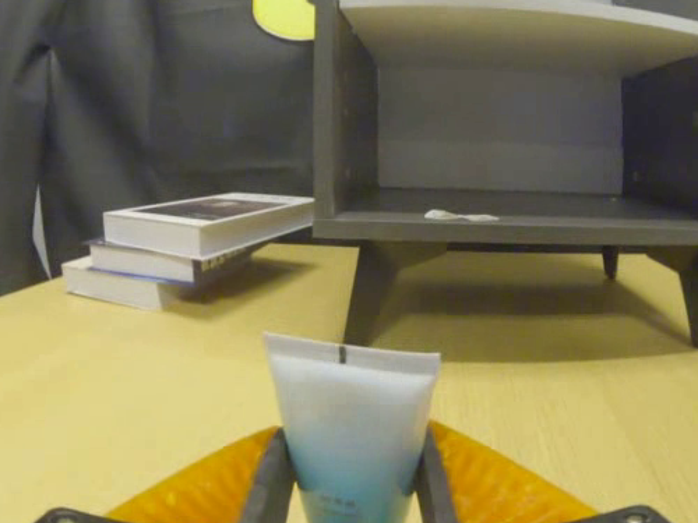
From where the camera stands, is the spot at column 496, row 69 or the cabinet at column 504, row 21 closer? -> The cabinet at column 504, row 21.
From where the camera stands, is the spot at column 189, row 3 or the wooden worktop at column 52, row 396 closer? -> The wooden worktop at column 52, row 396.
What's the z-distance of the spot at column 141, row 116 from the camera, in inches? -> 36 in.
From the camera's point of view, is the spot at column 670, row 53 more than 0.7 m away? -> No.
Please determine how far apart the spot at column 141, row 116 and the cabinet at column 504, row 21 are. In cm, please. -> 88 cm.
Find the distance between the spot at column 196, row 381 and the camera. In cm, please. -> 38 cm.
